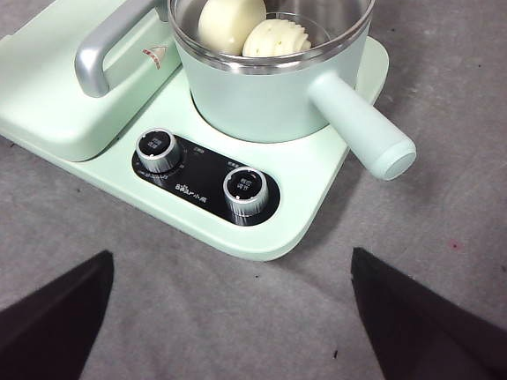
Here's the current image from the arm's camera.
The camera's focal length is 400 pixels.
Q1. How far does the arm still need to advance before the fingertips are even with the smooth cream bun at 231,21?
A1. about 23.7 cm

Q2. Where's the ridged bun at 277,38 relative to you, gripper frame, all three ways?
A2. right 3.4 cm / up 5.4 cm / forward 21.7 cm

Q3. gripper cam: up or down to line up with the smooth cream bun at 231,21?
A3. up

